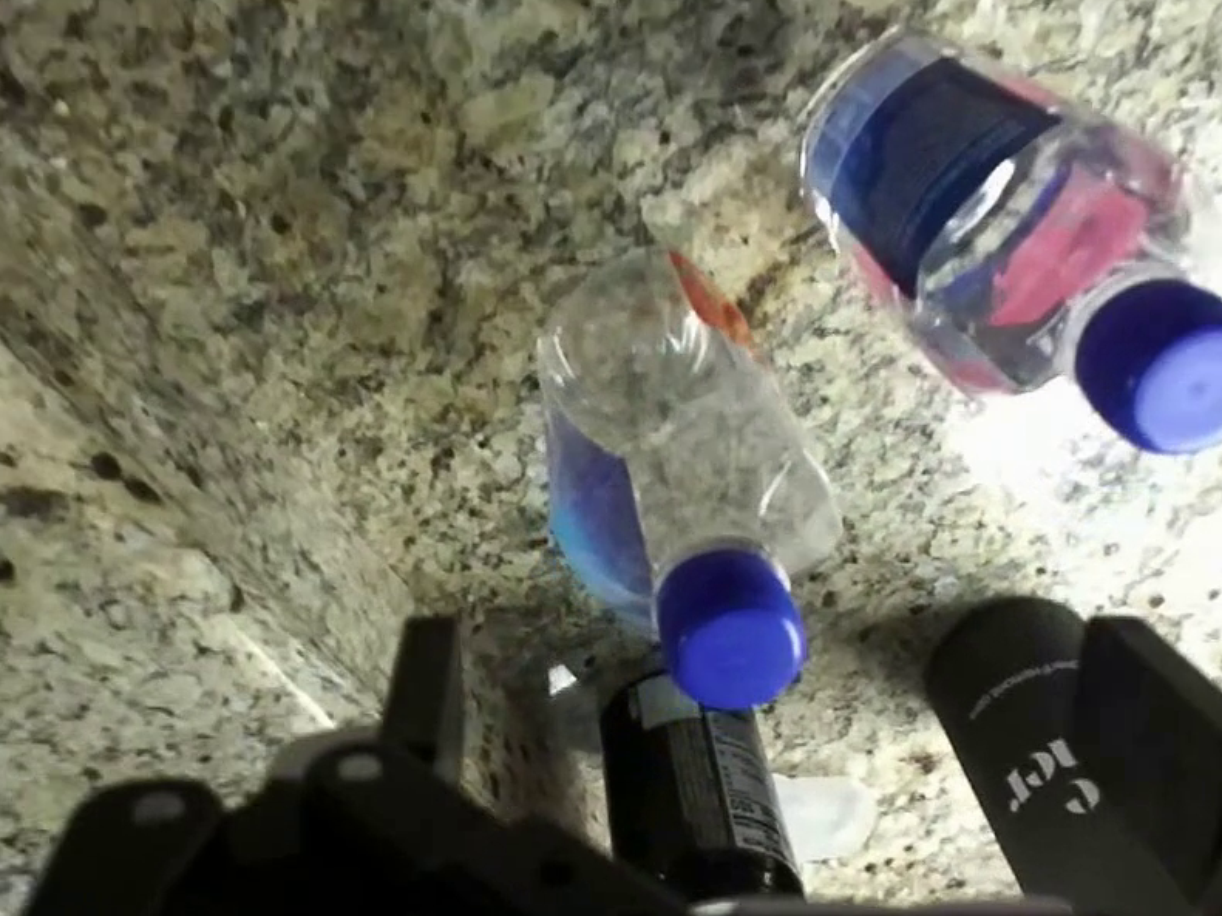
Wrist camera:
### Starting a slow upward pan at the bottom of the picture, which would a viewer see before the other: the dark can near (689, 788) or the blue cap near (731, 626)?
The dark can

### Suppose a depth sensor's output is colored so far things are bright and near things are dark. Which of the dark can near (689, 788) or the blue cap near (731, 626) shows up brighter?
The dark can

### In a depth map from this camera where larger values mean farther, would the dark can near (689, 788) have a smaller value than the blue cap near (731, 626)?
No

